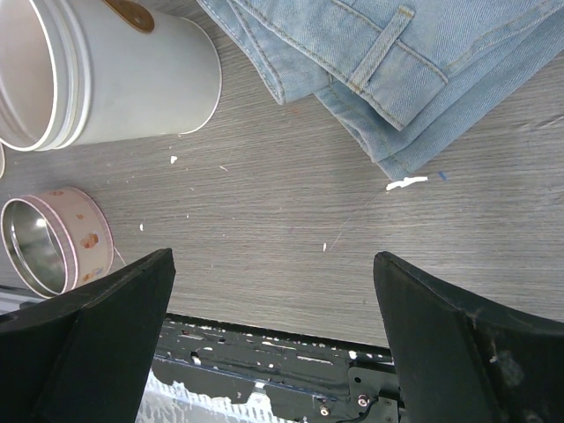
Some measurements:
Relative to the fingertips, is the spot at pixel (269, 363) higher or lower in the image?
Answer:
lower
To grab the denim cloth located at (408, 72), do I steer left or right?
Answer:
right
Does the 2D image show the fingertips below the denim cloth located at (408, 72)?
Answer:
yes
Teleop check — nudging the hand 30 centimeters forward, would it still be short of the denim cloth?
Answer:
no
